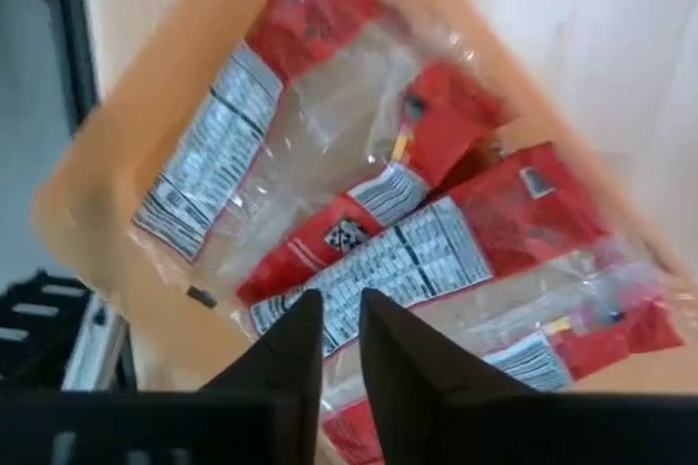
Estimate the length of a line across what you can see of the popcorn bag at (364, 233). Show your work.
True size ≈ 29.1 cm
Edge pixels: (39, 233), (655, 233)
Size in the image = 655 - 39 = 616 px
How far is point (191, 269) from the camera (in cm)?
22.0
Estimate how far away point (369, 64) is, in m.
0.16
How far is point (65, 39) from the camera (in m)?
0.21
